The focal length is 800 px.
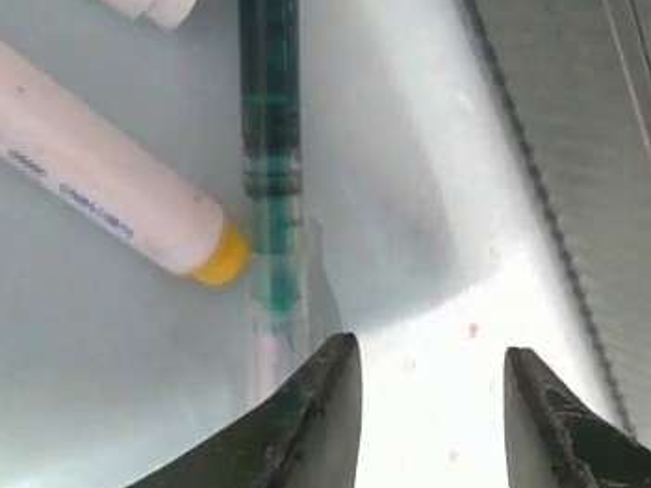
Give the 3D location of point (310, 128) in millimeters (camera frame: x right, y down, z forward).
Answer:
(-2, -19, 138)

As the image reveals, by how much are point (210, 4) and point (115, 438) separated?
7.1 cm

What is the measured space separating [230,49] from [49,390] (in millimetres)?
60

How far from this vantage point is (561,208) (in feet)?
0.499

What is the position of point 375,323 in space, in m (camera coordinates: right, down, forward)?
(0.010, 0.015, 0.152)

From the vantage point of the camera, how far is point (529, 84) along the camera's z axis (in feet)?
0.447

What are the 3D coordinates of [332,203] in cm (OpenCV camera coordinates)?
(0.2, -0.7, 14.3)

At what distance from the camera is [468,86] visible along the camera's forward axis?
0.148 m

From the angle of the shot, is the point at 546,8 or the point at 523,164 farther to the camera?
the point at 523,164

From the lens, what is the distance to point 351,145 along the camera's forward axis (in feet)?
0.465

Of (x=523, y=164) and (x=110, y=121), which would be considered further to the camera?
(x=523, y=164)

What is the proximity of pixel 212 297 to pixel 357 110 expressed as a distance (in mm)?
41

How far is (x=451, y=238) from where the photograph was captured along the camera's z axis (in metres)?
0.155

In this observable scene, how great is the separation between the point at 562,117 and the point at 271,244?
0.176 ft

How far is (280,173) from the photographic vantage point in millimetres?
129

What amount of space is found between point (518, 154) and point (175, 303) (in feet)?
0.233

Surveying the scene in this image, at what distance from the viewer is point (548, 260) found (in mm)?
165

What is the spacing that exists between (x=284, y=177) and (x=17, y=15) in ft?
0.141

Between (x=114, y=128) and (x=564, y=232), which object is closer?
(x=114, y=128)

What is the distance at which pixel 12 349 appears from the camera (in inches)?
4.99

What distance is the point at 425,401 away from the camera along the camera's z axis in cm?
16.1
